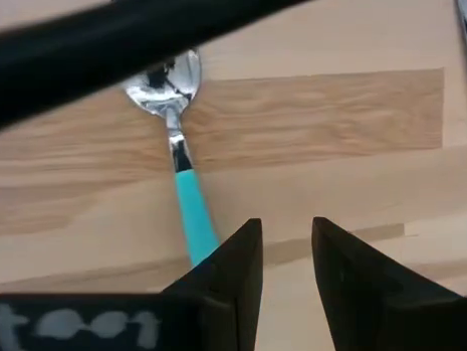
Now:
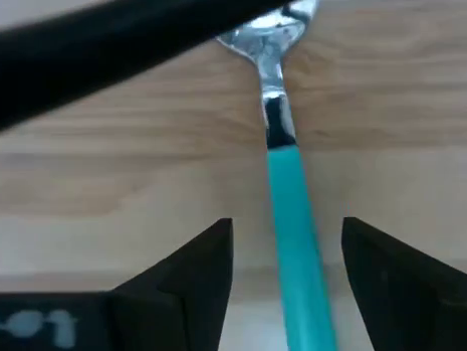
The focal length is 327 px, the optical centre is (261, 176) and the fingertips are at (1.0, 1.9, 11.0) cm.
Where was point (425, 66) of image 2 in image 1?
[270, 117]
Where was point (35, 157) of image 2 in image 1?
out of view
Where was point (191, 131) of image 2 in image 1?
[122, 164]
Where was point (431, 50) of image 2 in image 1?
[272, 107]
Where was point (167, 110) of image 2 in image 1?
[103, 150]
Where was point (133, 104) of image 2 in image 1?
[76, 147]
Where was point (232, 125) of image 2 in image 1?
[151, 159]
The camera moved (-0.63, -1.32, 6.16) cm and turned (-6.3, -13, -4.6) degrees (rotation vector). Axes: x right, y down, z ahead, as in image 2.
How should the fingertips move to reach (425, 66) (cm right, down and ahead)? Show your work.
Match in image 1: (270, 117)
Lens distortion: small
With the camera's turn undone = (270, 117) rotated by (6.3, 13, 4.6) degrees = (354, 80)
Parallax in x = 354 - 425 = -71 px
Pixels from centre = 354 - 261 = 93 px
Depth = (focal length · move right - pixels from centre · move ahead) / parallax = (327 · (-0.63) - 93 · 6.16) / (-71) = (-206.01 - 572.88) / (-71) = -778.89 / (-71) = 11.0 cm
Right of the camera = (x - centre x) · depth / focal length = (425 - 261) · 11.0 / 327 = 5.5 cm
Down from the camera = (y - centre y) · depth / focal length = (66 - 176) · 11.0 / 327 = -3.7 cm
From the fingertips = (right, down, depth) - fingertips = (5.5, -3.7, 11.0) - (1.0, 1.9, 11.0) = (4.5, -5.6, 0.0) cm
If I closed now, would that point be between the fingertips? no
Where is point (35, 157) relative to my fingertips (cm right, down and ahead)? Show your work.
Match in image 1: out of view, so can't triangulate
Depth ≈ 11.8 cm
Right of the camera = (x - centre x) · depth / focal length = (35 - 261) · 11.8 / 327 = -8.2 cm
Down from the camera = (y - centre y) · depth / focal length = (157 - 176) · 11.8 / 327 = -0.7 cm
From the fingertips = (right, down, depth) - fingertips = (-8.2, -0.7, 11.8) - (1.0, 1.9, 11.0) = (-9.2, -2.6, 0.8) cm
If I closed now, would that point be between the fingertips? no
